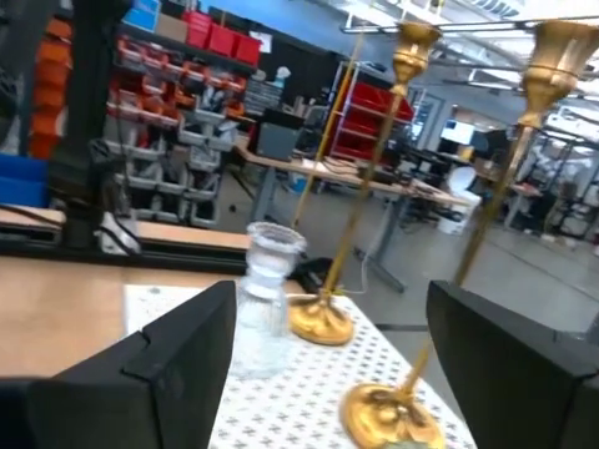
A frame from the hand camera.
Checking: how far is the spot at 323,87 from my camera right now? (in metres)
4.94
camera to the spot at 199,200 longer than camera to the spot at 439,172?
nope
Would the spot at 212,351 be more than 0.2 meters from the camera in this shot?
nope
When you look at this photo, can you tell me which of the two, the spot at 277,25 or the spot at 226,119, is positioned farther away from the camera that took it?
spot at 277,25
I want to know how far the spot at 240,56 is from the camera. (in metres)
2.07
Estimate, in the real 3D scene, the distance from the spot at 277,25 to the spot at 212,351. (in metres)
5.11
